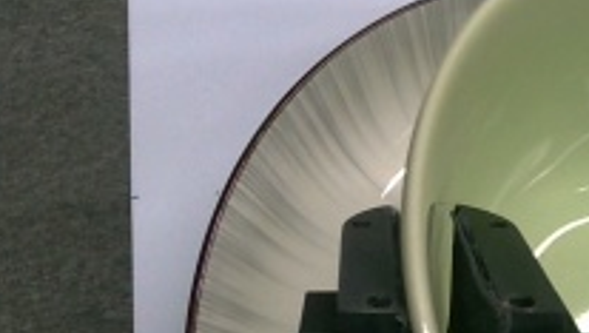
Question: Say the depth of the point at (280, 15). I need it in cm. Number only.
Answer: 18.4

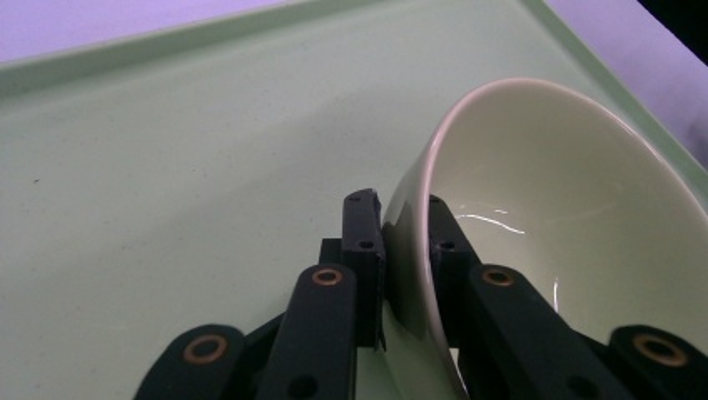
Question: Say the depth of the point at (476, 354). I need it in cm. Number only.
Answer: 6.4

